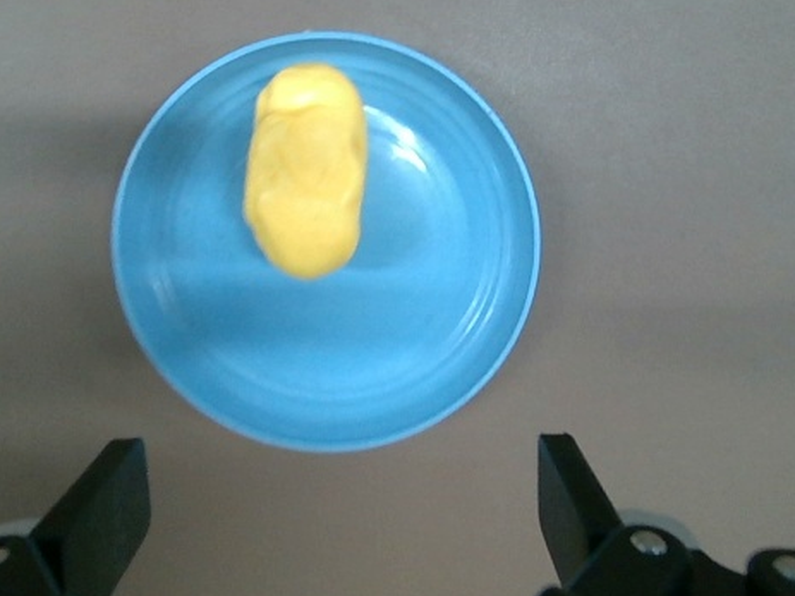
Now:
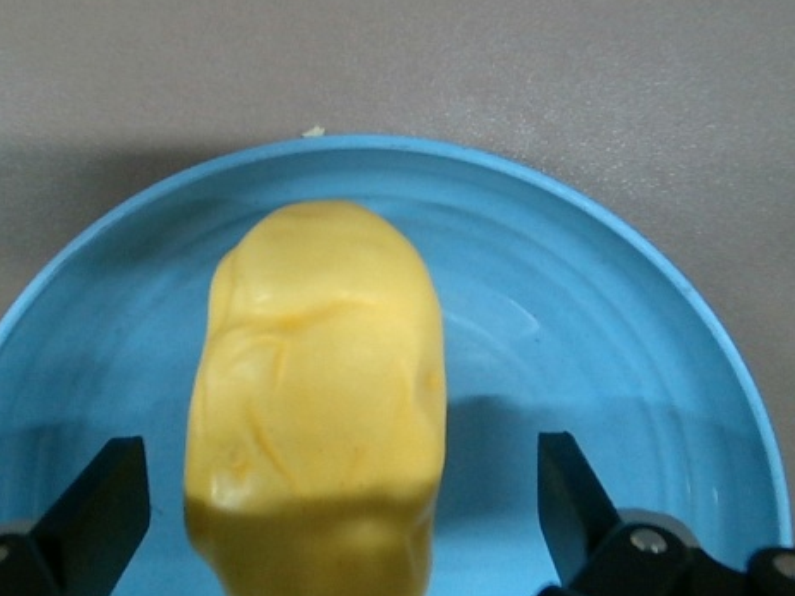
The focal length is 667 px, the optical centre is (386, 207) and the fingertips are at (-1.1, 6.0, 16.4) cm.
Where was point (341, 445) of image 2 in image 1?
[317, 166]
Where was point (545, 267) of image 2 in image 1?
[426, 106]
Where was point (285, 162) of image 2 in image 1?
[292, 46]
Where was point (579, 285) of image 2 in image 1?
[444, 116]
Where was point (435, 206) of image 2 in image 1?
[368, 73]
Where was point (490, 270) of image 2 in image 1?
[397, 108]
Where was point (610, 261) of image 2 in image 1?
[458, 102]
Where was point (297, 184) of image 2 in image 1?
[297, 58]
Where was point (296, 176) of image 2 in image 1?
[296, 53]
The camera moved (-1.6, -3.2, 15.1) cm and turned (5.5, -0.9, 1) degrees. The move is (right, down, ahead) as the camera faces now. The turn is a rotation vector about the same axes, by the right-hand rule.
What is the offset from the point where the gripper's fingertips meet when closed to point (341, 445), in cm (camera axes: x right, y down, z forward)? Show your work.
In image 1: (317, 166)
Lens distortion: small
Without the rotation = (317, 166) rotated by (-5.5, 0.9, -1) degrees = (328, 231)
Parallax in y = 231 - 445 = -214 px
Pixels from centre = 231 - 207 = 24 px
Depth = (focal length * move down - pixels from centre * move ahead) / parallax = (667 * (-3.2) - 24 * 15.1) / (-214) = (-2134.4 - 362.4) / (-214) = -2496.8 / (-214) = 11.7 cm
Right of the camera = (x - centre x) * depth / focal length = (341 - 386) * 11.7 / 667 = -0.8 cm
Down from the camera = (y - centre y) * depth / focal length = (445 - 207) * 11.7 / 667 = 4.2 cm
From the fingertips = (right, down, depth) - fingertips = (-0.8, 4.2, 11.7) - (-1.1, 6.0, 16.4) = (0.3, -1.8, -4.7) cm
Between the fingers? no
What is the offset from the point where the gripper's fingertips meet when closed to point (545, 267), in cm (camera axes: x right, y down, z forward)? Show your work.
In image 1: (426, 106)
Lens distortion: small
Without the rotation = (426, 106) rotated by (-5.5, 0.9, -1) degrees = (435, 170)
Parallax in x = 435 - 545 = -110 px
Pixels from centre = 435 - 386 = 49 px
Depth = (focal length * move right - pixels from centre * move ahead) / parallax = (667 * (-1.6) - 49 * 15.1) / (-110) = (-1067.2 - 739.9) / (-110) = -1807.1 / (-110) = 16.4 cm
Right of the camera = (x - centre x) * depth / focal length = (545 - 386) * 16.4 / 667 = 3.9 cm
Down from the camera = (y - centre y) * depth / focal length = (267 - 207) * 16.4 / 667 = 1.5 cm
From the fingertips = (right, down, depth) - fingertips = (3.9, 1.5, 16.4) - (-1.1, 6.0, 16.4) = (5.0, -4.5, 0.0) cm
Between the fingers? no
